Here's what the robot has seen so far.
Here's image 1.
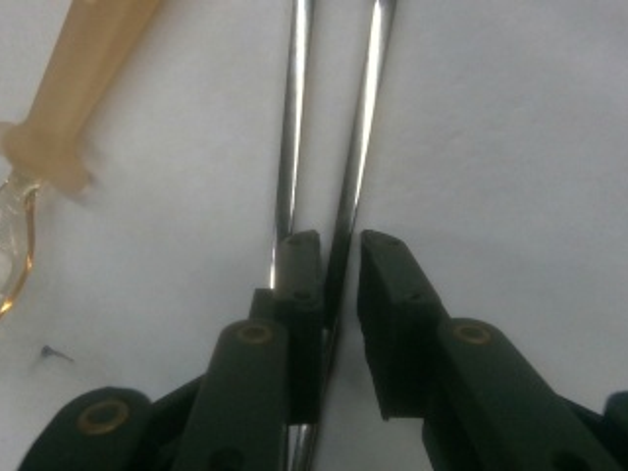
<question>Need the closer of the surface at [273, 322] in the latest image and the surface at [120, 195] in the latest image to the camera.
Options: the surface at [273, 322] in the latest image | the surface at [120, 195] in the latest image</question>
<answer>the surface at [273, 322] in the latest image</answer>
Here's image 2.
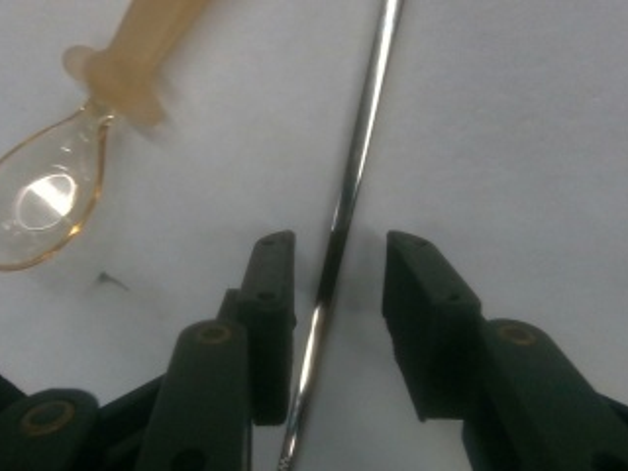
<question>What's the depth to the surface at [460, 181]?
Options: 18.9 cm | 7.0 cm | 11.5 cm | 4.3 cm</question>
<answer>11.5 cm</answer>
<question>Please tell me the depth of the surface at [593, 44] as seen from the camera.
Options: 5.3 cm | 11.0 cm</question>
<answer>11.0 cm</answer>
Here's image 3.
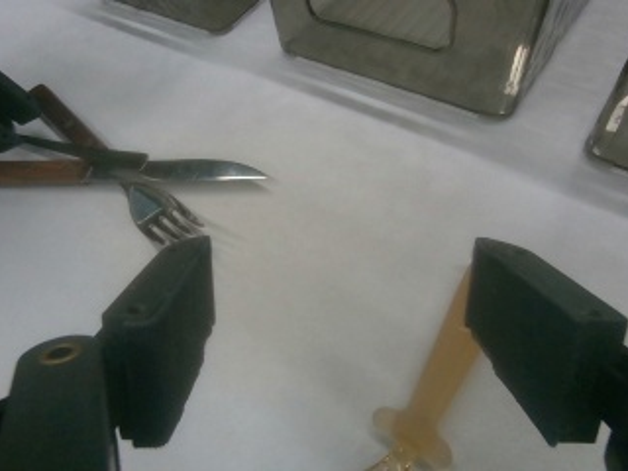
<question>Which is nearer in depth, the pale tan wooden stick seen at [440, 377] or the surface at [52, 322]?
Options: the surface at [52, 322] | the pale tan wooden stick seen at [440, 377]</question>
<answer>the pale tan wooden stick seen at [440, 377]</answer>
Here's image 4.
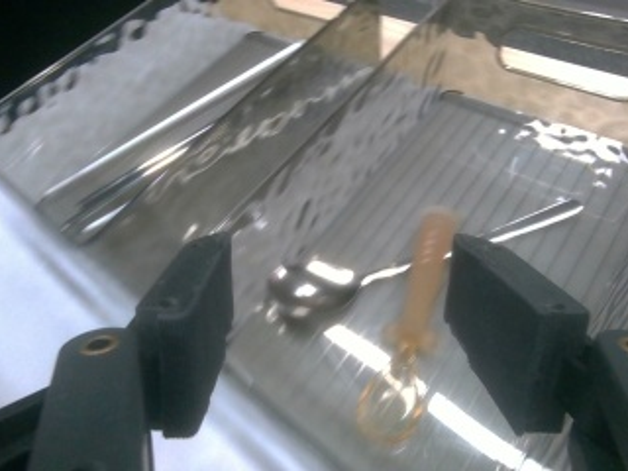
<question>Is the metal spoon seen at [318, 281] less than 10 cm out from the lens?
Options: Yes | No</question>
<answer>No</answer>
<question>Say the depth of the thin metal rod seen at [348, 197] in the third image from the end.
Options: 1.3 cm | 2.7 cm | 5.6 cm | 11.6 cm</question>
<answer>11.6 cm</answer>
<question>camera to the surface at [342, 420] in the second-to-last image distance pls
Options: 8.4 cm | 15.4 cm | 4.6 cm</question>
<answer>15.4 cm</answer>
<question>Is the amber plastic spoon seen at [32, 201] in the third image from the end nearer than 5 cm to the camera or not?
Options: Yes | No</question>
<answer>No</answer>
